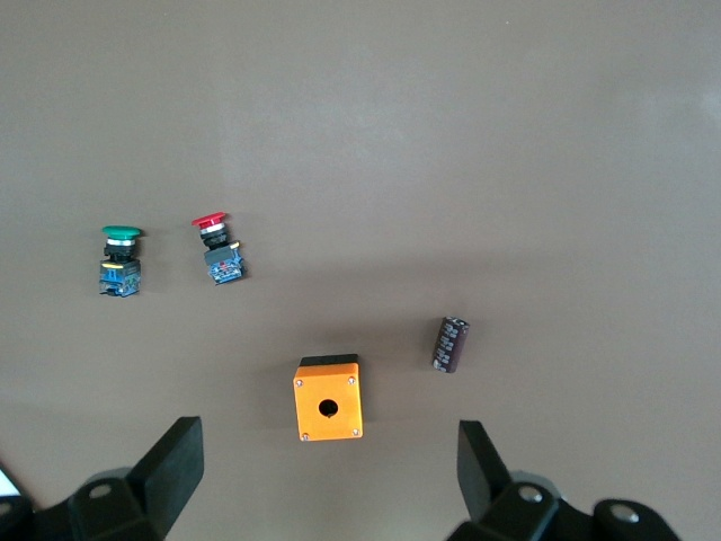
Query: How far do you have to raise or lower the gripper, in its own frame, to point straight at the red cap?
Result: Up 81 millimetres.
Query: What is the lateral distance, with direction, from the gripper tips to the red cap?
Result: Left 153 millimetres.
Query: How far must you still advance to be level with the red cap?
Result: 339 millimetres.
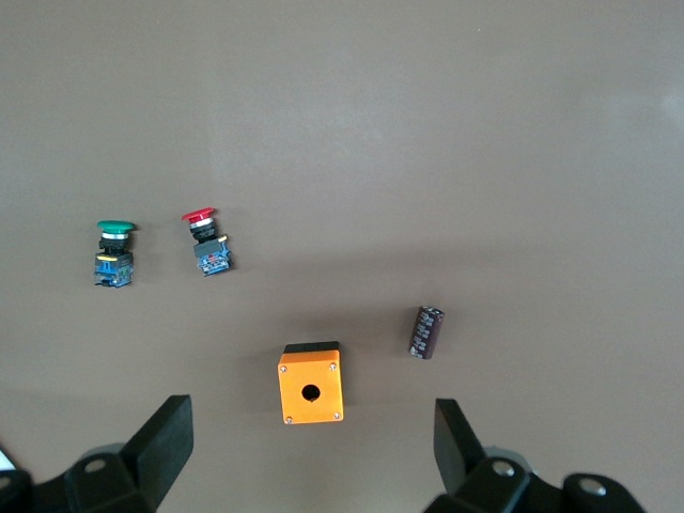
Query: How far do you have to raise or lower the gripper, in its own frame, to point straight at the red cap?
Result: Up 73 millimetres.
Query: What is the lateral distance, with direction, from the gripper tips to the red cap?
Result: Left 157 millimetres.
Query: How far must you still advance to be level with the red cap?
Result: 338 millimetres.
